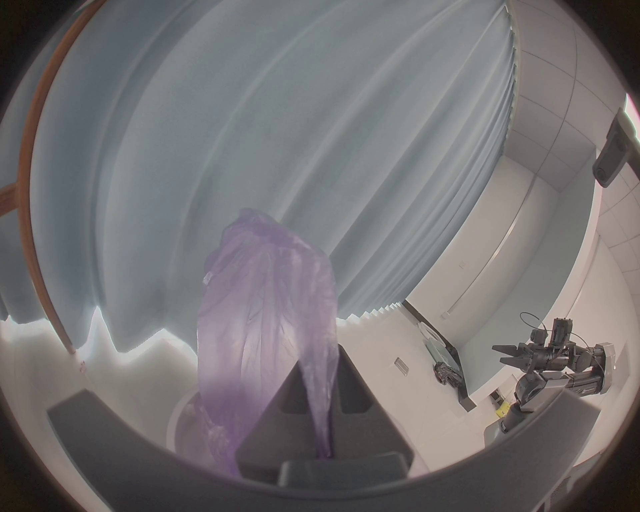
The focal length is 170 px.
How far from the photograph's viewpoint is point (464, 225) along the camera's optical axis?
5.968 feet

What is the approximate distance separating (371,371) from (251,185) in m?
0.962

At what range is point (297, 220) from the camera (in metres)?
0.357

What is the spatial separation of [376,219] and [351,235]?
9.2 centimetres

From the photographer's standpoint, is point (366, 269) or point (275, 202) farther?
point (366, 269)

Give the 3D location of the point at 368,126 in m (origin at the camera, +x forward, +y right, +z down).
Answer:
(0.298, 0.101, -0.270)

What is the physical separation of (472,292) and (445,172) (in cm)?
198.7

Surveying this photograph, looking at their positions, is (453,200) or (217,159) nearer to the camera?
(217,159)

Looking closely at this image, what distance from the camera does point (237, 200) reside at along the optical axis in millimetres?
219

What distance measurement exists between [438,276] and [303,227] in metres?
2.263

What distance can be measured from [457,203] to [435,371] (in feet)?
4.342

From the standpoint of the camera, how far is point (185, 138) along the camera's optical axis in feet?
0.495

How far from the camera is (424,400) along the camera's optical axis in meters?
0.735

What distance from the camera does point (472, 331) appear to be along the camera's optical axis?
1.654 metres

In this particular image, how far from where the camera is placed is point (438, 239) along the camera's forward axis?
124.6 cm

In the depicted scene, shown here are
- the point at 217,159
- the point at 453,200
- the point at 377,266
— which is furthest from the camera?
the point at 453,200

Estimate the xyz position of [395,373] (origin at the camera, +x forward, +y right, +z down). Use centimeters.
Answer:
(85.2, 44.8, 68.7)

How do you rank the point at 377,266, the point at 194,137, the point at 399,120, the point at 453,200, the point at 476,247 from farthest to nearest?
the point at 476,247
the point at 453,200
the point at 377,266
the point at 399,120
the point at 194,137

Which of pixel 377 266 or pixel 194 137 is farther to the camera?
pixel 377 266

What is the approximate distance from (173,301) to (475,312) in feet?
8.961

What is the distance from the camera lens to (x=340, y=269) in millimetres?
550

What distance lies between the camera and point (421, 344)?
4.622ft

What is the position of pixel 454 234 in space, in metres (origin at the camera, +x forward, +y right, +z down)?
(1.840, 1.708, -0.280)
